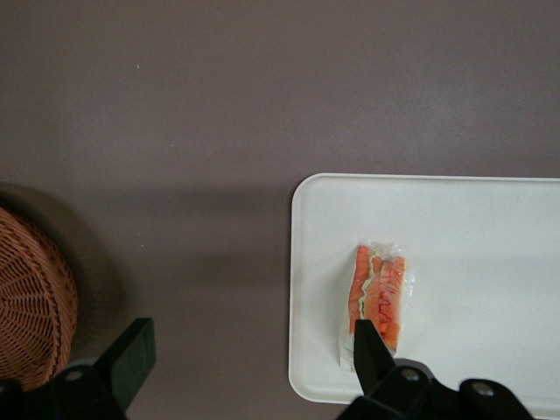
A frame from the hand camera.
Operator: Find the depth of the basket at (31, 306). (Unit: centimeters)
Robot: roughly 40.0 cm
Operator: Please tell me the depth of the tray at (490, 227) as seen from the camera. (Unit: centimeters)
Robot: roughly 35.4 cm
Operator: Less than 85 cm from the camera: is that where point (54, 118) is? (yes/no)
Robot: yes
